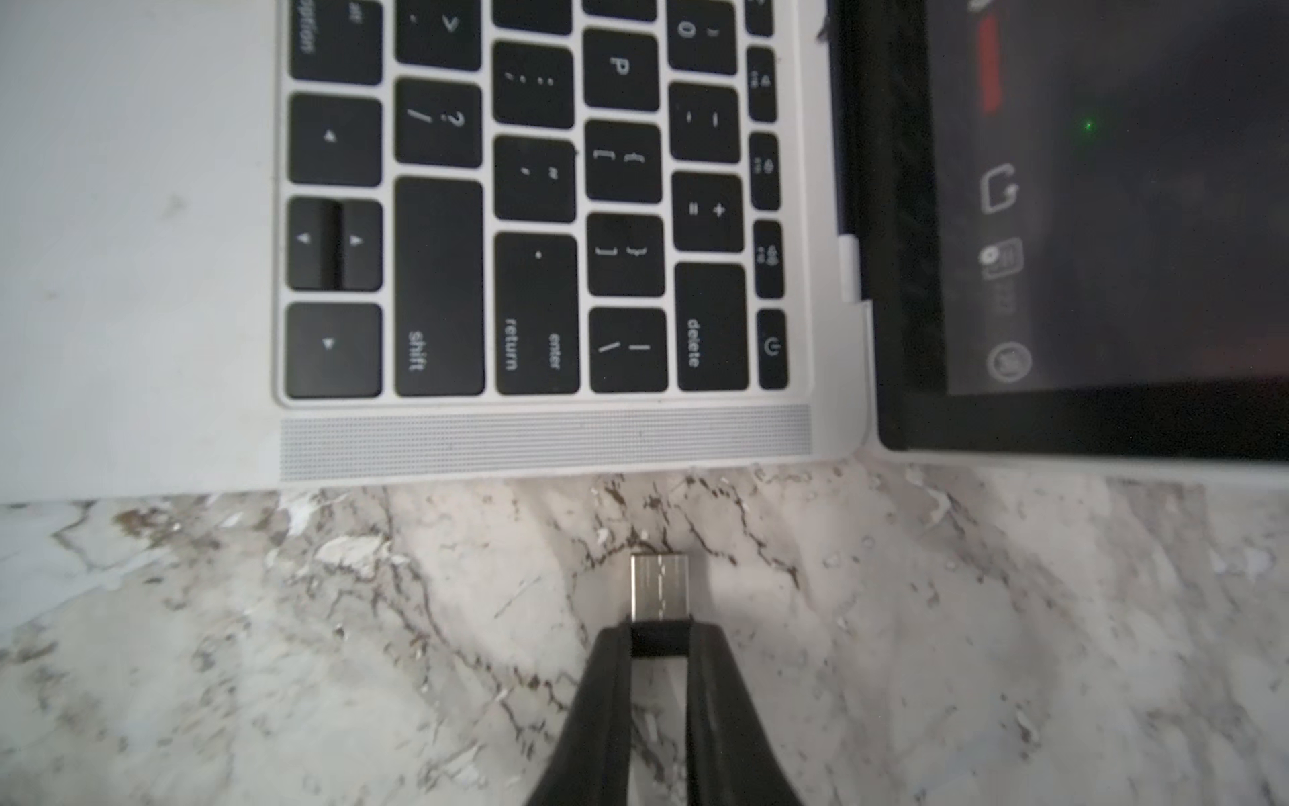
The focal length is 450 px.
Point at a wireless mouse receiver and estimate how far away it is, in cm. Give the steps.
Location: (659, 589)
Edge pixels: (631, 588), (689, 588)
Size in the image = 689 - 631 = 58 px
Real size ≈ 1.3 cm
Distance = focal length × real size / size in the image = 450 × 1.3 / 58 = 10.1 cm
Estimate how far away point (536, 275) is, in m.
0.090
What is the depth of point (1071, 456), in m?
0.075
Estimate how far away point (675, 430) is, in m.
0.095
